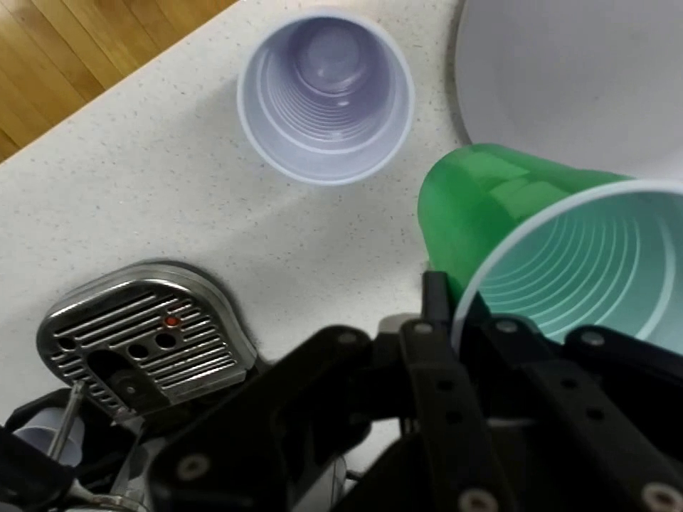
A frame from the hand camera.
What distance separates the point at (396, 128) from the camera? 0.288 m
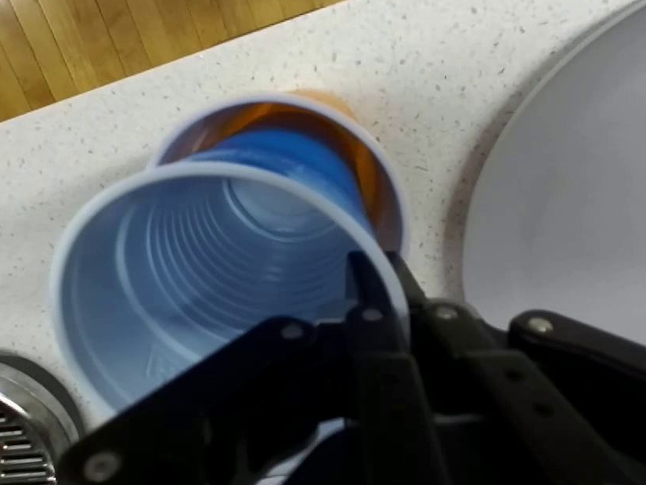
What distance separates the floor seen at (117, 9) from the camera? 1.076 m
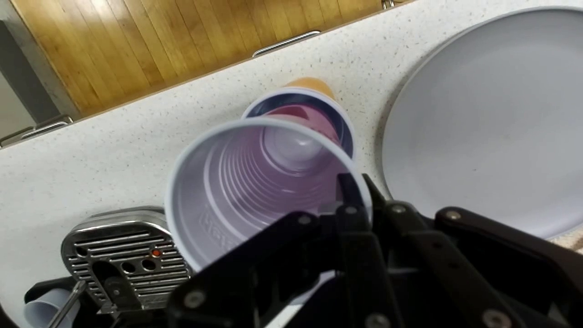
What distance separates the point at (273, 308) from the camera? 0.109 m
